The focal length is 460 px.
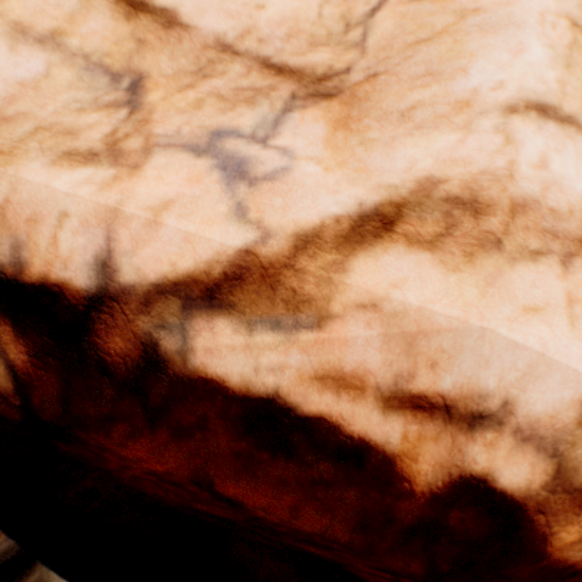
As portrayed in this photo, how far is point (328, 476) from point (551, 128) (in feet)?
7.91

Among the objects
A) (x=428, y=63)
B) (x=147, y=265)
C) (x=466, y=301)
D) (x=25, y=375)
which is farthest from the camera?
(x=428, y=63)

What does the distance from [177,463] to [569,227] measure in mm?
2551

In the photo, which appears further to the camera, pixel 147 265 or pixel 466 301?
pixel 147 265

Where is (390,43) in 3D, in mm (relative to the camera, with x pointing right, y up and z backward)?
(696, 1752, -3555)

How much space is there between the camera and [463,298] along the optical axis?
2267mm

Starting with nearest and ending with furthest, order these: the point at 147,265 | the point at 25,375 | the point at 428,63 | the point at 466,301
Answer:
the point at 466,301
the point at 147,265
the point at 25,375
the point at 428,63

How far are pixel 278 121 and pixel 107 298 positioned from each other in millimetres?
1546

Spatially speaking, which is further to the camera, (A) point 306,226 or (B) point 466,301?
(A) point 306,226

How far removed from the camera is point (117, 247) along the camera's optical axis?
2.45 m

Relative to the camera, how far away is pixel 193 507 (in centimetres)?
355

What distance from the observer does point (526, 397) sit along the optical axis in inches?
89.8

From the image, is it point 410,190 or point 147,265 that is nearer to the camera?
point 147,265

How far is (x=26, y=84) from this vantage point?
2.94 m

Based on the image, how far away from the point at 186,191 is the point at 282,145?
2.31ft

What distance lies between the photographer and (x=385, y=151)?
2.95m

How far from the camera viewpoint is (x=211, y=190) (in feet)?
8.42

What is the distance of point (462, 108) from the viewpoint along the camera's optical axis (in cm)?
301

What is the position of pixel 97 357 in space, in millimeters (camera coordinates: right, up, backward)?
(-1099, -379, -2505)

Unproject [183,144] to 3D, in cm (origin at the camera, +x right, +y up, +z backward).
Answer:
(-65, 86, -280)

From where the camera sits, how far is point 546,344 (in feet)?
7.39

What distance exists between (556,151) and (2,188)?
3.16m

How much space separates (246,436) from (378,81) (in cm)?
254
